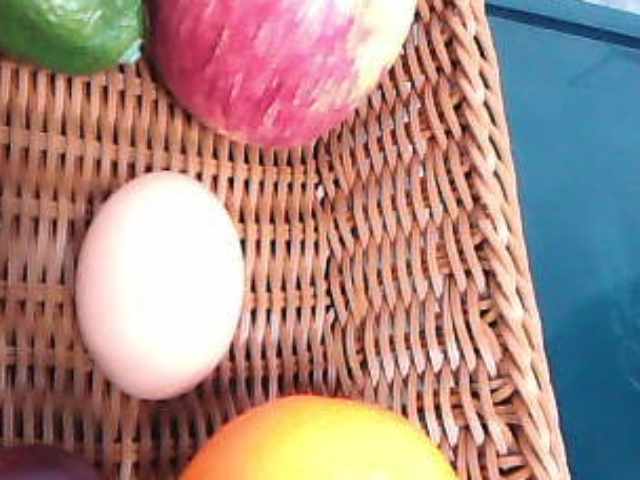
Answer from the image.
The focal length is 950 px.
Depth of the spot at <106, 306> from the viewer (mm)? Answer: 234mm
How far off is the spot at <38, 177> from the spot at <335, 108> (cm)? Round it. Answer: 9cm
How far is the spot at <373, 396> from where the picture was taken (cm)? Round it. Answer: 28cm
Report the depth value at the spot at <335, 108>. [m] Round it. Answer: 0.27m
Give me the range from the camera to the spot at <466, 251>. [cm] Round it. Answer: 28cm
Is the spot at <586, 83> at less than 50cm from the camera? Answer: Yes
